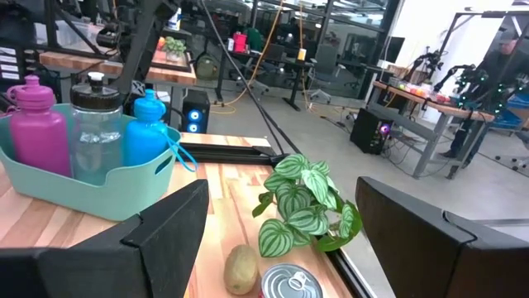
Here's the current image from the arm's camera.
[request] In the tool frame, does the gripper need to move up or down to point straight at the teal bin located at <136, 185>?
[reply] For pointing at the teal bin located at <136, 185>, the required vertical shift in the tool frame is down.
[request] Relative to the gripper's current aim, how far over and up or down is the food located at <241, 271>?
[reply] Roughly 40 mm to the left and 230 mm down.
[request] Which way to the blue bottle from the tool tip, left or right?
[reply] My answer: left.
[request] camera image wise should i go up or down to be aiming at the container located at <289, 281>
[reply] Move the hand down.
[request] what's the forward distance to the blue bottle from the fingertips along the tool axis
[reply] Roughly 349 mm.
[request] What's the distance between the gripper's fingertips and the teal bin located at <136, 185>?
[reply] 376 mm, roughly.
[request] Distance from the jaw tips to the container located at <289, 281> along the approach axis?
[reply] It's 189 mm.
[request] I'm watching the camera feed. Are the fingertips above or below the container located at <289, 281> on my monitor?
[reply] The fingertips appear above the container located at <289, 281> in the shot.
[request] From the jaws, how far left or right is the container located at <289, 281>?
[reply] Approximately 27 mm to the right.
